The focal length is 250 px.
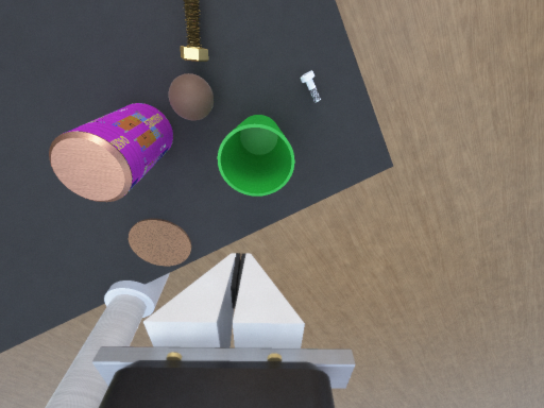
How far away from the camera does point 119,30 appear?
0.26 m

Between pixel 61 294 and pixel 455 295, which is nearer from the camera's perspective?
pixel 61 294

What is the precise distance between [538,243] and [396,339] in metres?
1.10

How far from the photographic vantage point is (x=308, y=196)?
0.37 metres

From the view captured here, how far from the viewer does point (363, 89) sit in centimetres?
29.3

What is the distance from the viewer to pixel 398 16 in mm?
857

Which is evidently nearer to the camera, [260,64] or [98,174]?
[98,174]

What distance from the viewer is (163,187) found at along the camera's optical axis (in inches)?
14.16

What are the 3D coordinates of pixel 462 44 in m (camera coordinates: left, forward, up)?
(-0.684, 0.902, 0.574)

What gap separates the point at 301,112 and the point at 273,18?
0.321ft

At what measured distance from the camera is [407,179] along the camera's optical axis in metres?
1.19

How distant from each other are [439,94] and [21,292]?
4.540 feet

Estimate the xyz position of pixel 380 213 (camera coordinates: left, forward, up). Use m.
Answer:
(-0.561, 1.294, -0.046)

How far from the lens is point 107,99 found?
0.30 metres

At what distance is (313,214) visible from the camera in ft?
4.25

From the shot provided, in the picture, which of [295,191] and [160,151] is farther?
[295,191]

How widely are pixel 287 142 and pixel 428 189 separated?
1.24m
